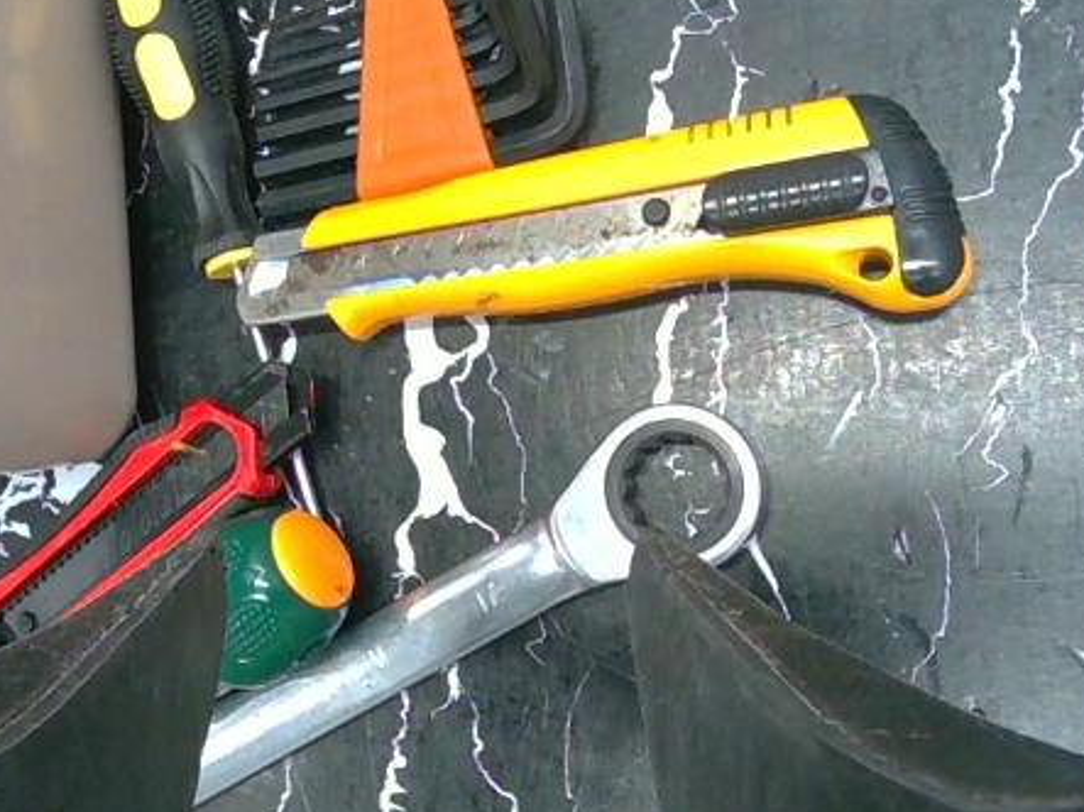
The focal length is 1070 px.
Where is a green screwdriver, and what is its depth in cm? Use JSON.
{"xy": [277, 585], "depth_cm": 20.8}
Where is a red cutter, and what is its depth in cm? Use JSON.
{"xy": [81, 536], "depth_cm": 24.8}
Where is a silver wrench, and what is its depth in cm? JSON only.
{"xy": [475, 610], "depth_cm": 21.7}
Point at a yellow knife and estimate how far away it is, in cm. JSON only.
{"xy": [622, 221], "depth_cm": 20.2}
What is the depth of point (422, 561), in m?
0.230
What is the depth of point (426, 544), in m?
0.230
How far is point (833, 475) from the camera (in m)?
0.199
